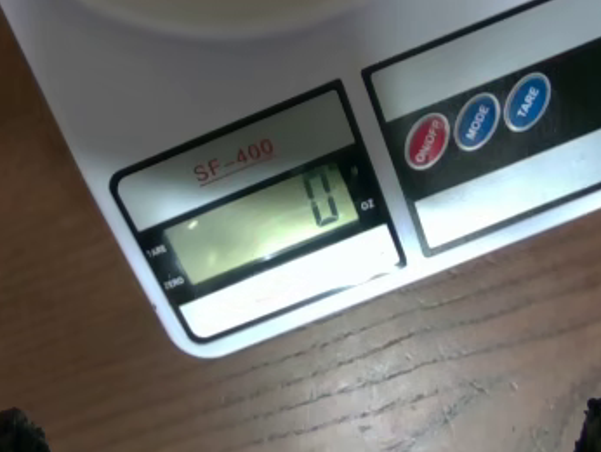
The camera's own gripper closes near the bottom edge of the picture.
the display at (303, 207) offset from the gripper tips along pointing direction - 76 mm
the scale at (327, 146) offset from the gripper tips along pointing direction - 78 mm
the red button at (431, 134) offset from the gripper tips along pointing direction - 81 mm
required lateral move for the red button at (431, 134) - right
